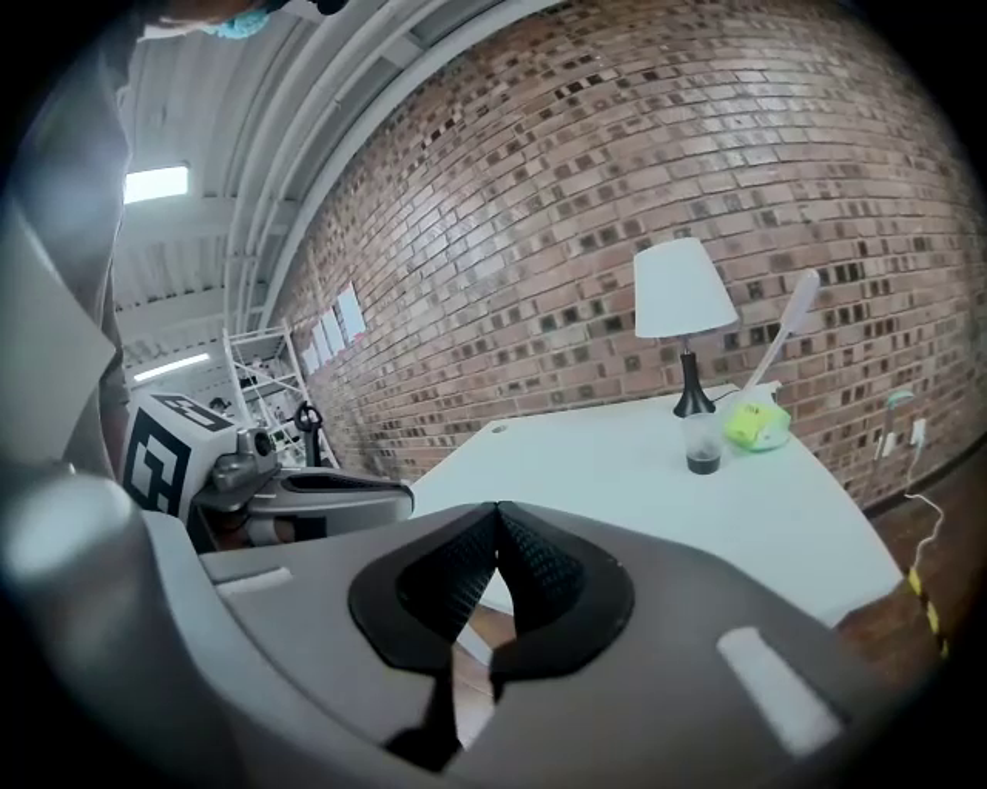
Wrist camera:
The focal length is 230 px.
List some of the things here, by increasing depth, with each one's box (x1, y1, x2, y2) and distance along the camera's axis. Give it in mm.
- clear plastic cup: [683, 413, 723, 475]; 254 mm
- table lamp: [634, 237, 739, 418]; 329 mm
- white paper sheet: [338, 282, 367, 342]; 1176 mm
- white paper sheet: [321, 308, 345, 354]; 1333 mm
- white paper sheet: [313, 324, 333, 367]; 1484 mm
- white paper sheet: [301, 342, 319, 376]; 1655 mm

